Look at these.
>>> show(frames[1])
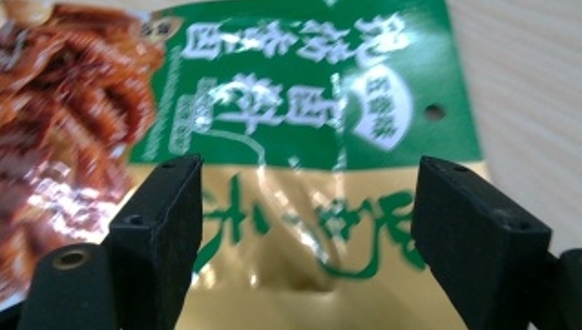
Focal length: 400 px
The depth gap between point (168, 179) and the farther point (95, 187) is 6.5 cm.
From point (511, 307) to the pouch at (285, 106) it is 11.1 cm.
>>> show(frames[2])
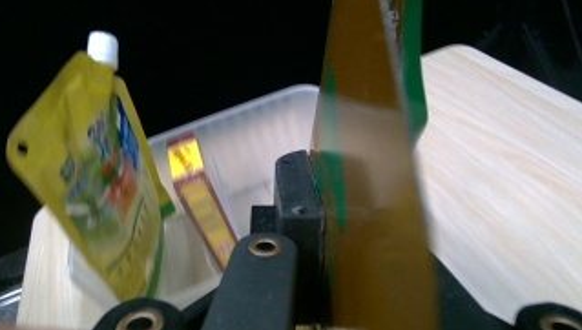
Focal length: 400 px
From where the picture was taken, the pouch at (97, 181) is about 24.8 cm away.
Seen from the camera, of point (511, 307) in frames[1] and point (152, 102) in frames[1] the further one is point (152, 102) in frames[1].
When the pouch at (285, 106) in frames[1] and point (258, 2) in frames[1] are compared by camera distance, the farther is point (258, 2) in frames[1].
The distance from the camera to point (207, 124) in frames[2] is 36.8 cm.
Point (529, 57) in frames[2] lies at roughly 127.1 cm from the camera.
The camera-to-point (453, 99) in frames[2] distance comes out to 47.5 cm.
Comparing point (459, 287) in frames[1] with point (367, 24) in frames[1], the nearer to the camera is point (459, 287) in frames[1].
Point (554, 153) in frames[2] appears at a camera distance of 38.8 cm.
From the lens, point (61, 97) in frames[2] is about 22.4 cm away.
